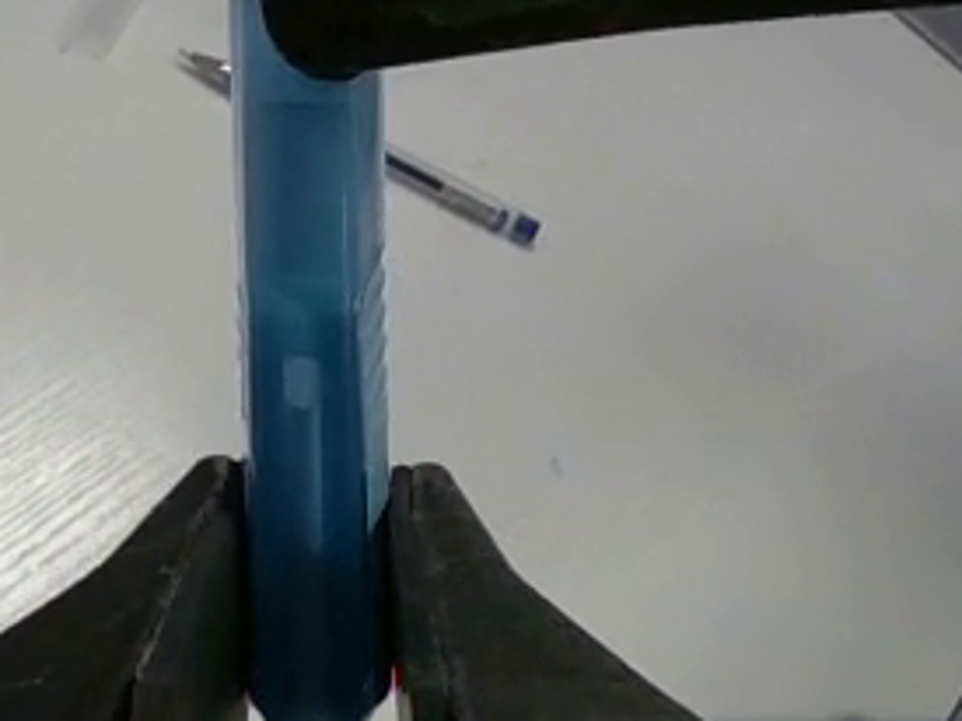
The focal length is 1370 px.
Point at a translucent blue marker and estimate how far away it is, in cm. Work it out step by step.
Location: (313, 351)
Opposite edges: (241, 287), (381, 283)
Apparent size = sqrt((381 - 241)**2 + (287 - 283)**2) = 140 px
Real size ~ 1.2 cm
Depth = focal length * real size / apparent size = 1370 * 1.2 / 140 = 11.7 cm
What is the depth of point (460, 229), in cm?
47.0
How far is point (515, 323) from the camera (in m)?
0.454
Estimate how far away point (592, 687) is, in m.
0.085
